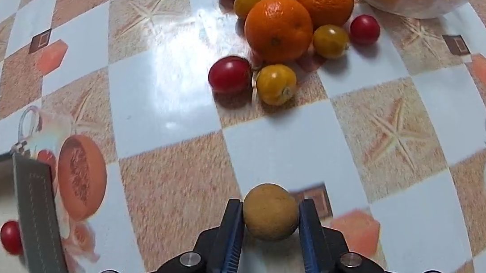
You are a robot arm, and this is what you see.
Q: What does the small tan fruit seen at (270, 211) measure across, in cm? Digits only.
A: 2.3
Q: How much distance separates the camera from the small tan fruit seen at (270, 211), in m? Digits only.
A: 0.110
